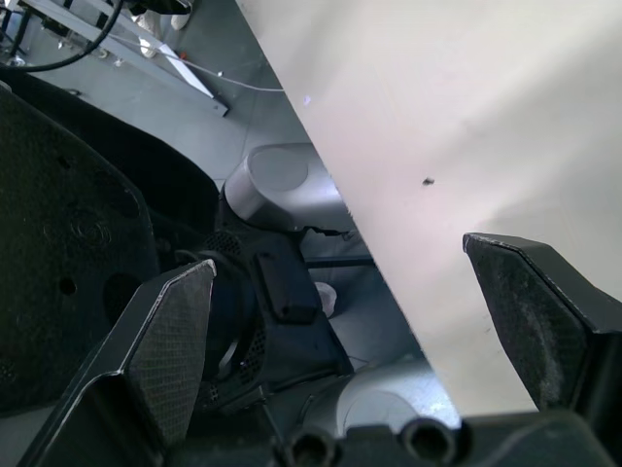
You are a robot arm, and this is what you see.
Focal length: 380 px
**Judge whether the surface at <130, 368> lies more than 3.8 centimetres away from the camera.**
yes

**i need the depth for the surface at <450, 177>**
about 13.5 centimetres

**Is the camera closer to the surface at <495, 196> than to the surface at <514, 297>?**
no

